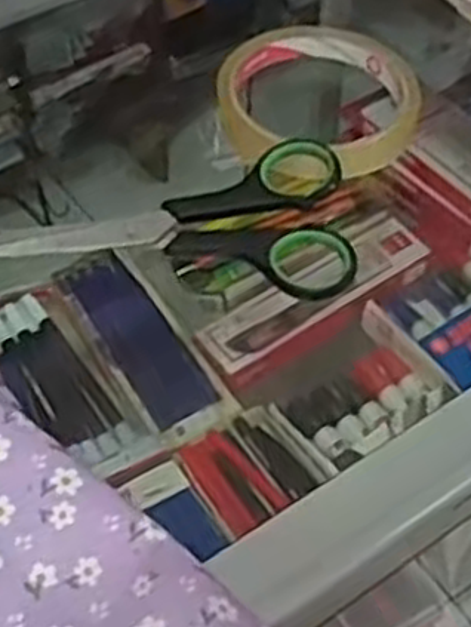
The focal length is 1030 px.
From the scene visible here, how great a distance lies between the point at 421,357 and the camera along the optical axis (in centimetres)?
62.4

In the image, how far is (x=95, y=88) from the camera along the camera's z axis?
1650 millimetres

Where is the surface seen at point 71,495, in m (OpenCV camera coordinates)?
(-0.044, 0.049, 0.279)

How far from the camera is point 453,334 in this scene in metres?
0.629

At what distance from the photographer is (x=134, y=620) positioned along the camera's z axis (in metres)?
0.257

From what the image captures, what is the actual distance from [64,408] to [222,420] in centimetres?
9.5

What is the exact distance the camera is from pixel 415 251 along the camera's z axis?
0.677 meters

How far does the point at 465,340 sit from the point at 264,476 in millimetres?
150

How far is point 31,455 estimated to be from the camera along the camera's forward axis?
0.939ft

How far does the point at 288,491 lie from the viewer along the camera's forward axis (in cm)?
57.9

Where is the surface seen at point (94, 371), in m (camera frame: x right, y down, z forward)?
(-0.088, 0.035, 0.641)

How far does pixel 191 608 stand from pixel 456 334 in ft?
1.321

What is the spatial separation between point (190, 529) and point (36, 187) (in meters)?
1.359

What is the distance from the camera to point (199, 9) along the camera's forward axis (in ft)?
5.253

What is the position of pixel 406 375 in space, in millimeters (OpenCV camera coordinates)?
(102, 37, 620)

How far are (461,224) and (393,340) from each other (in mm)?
101

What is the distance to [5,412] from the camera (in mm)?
293
